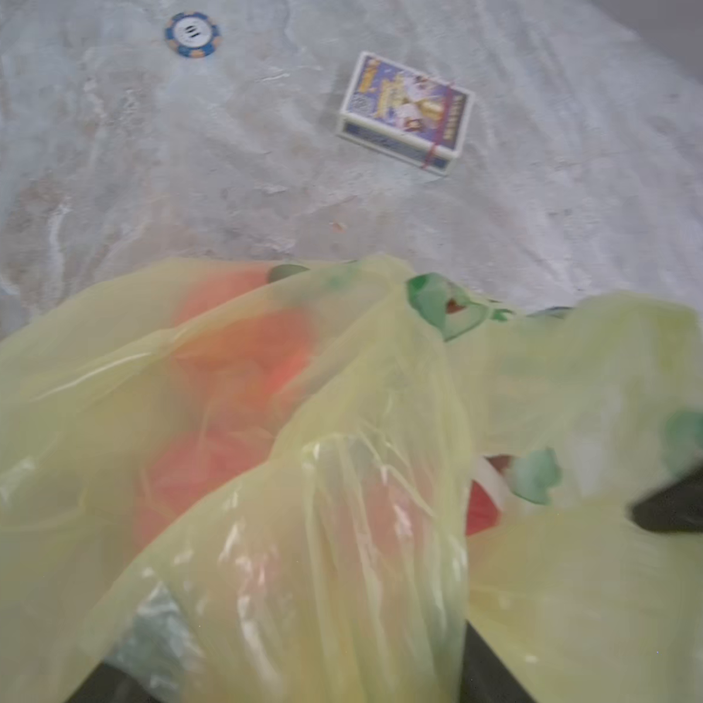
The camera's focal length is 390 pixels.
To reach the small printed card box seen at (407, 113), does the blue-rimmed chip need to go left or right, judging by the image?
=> right
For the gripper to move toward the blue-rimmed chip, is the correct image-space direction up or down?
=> up
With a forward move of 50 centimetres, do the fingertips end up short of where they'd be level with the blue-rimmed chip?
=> no
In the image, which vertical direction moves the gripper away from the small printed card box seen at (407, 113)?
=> down
